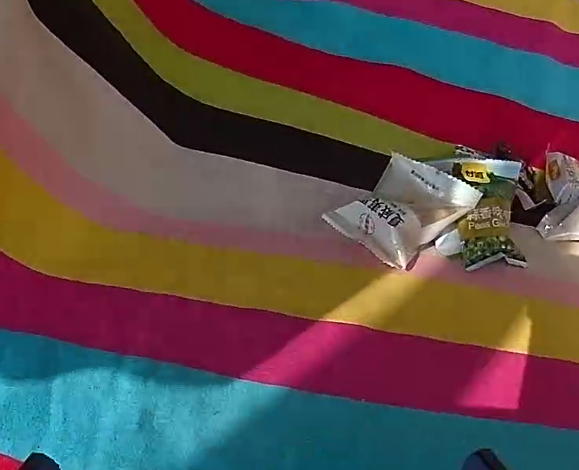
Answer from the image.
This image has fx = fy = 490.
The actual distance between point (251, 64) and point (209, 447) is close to 0.31 metres.
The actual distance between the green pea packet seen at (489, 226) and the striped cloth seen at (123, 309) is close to 0.21 metres.
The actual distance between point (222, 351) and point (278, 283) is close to 0.05 metres.
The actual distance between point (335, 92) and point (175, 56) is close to 0.13 metres.
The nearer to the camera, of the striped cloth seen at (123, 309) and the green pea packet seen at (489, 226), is the striped cloth.
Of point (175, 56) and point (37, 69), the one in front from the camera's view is point (37, 69).
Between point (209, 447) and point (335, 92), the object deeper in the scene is point (335, 92).
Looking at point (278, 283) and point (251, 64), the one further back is point (251, 64).
